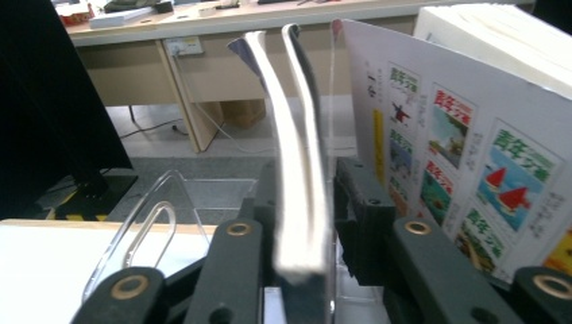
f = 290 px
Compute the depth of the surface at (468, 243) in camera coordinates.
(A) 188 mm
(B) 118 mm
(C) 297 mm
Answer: B
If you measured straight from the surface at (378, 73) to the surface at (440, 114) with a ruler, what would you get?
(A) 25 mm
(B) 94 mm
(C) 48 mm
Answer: C
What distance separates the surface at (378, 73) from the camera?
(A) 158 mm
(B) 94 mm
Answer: A
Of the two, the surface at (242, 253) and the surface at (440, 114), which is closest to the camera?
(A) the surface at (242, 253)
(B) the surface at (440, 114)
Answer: A
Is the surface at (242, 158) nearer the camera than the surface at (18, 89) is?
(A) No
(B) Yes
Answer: A
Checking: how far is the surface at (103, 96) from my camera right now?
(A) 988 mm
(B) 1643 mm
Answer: B
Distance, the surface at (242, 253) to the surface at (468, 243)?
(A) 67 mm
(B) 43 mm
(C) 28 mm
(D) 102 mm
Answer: D
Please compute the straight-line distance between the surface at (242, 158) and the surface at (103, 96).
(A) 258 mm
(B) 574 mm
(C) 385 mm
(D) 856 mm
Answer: D
